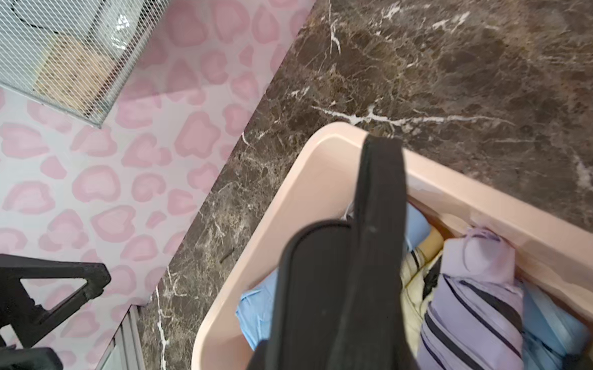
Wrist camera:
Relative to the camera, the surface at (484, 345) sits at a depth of 17.7 centimetres.
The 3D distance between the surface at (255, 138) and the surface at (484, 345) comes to 49.5 centimetres.
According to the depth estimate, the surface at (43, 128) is 53.8 centimetres from the camera.
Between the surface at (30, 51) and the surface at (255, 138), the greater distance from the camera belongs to the surface at (255, 138).
